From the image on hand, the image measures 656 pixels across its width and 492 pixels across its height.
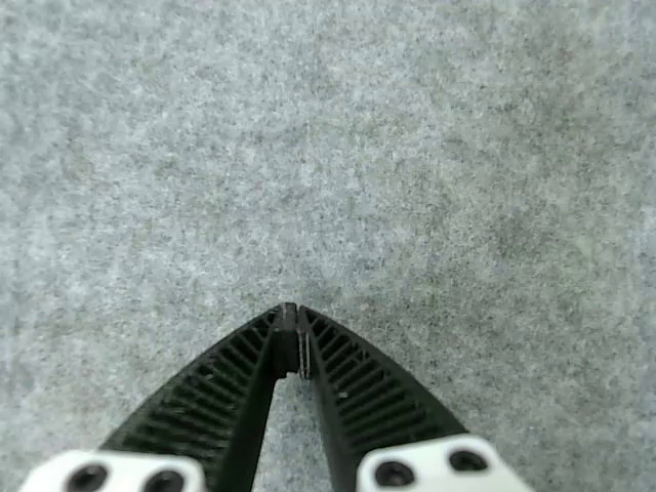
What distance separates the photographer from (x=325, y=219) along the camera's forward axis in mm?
153

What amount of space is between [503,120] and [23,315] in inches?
6.63

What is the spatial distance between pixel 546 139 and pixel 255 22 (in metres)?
0.105

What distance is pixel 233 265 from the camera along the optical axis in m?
0.151

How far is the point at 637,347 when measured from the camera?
5.86 inches

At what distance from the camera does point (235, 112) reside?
15.6 cm

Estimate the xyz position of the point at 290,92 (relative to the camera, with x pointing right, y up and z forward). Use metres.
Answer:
(-0.009, 0.049, 0.157)

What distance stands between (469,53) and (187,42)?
0.095 m

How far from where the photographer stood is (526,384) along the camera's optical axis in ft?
0.485

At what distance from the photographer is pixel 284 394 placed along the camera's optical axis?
0.146 meters

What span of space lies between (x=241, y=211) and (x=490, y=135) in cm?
8.6

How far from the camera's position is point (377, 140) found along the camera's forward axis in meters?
0.155

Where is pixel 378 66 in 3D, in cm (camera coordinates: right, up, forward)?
(2.1, 5.9, 15.8)

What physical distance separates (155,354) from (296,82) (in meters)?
0.100

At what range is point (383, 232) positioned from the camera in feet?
0.500

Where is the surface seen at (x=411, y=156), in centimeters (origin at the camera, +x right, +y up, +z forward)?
(3.2, 2.8, 15.5)

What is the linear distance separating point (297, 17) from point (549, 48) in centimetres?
8.6

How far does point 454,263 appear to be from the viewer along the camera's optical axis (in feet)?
0.497
